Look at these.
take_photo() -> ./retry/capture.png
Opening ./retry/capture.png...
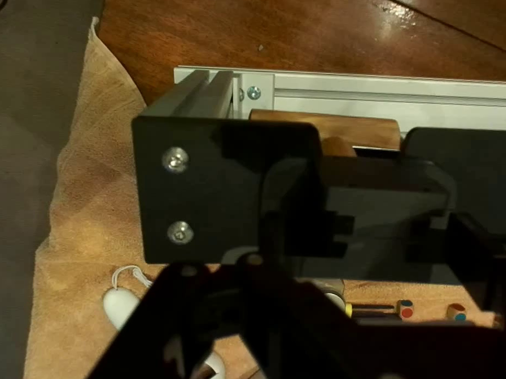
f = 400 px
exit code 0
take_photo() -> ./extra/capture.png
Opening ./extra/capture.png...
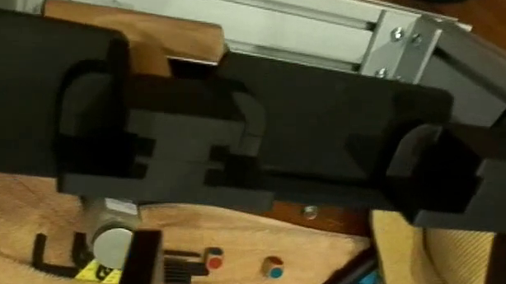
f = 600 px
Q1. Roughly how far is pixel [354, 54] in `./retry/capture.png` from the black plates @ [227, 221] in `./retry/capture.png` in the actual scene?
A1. 30.3 centimeters

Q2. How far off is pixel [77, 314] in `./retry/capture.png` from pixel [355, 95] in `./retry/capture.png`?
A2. 45.1 centimeters

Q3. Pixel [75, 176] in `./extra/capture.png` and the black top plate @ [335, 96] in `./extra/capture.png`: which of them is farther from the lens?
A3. the black top plate @ [335, 96] in `./extra/capture.png`

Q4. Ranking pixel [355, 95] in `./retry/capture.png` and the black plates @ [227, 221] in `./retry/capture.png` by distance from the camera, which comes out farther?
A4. pixel [355, 95] in `./retry/capture.png`

